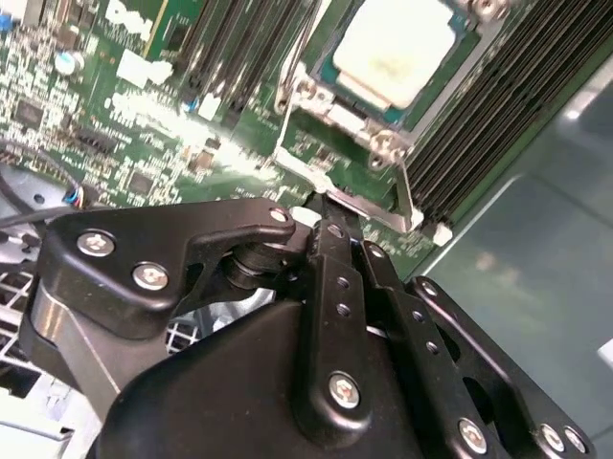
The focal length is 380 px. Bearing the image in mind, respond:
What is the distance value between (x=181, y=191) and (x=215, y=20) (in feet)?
0.282

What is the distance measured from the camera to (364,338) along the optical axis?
7.7 centimetres

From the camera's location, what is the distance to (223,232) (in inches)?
3.71

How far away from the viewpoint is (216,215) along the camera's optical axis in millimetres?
99

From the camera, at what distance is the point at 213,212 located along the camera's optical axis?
0.327ft

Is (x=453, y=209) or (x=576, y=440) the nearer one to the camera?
(x=576, y=440)

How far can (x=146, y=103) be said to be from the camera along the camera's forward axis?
7.06 inches

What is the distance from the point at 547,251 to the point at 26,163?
9.92 inches

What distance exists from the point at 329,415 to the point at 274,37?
157 mm

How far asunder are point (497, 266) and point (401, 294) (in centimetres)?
10.5

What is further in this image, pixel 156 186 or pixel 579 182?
pixel 156 186

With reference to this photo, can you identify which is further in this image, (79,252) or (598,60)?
(598,60)

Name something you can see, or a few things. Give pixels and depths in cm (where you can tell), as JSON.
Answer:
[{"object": "thin metal locking lever", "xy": [379, 213]}, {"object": "silvery cpu cover", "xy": [357, 117], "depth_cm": 18.0}]

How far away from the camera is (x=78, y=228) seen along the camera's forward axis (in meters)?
0.071

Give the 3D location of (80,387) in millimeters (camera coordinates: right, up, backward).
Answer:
(-40, -28, -67)

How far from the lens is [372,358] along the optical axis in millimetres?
83

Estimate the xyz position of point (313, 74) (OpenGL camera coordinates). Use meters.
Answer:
(0.004, 0.069, -0.171)

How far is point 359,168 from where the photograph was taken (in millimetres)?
200
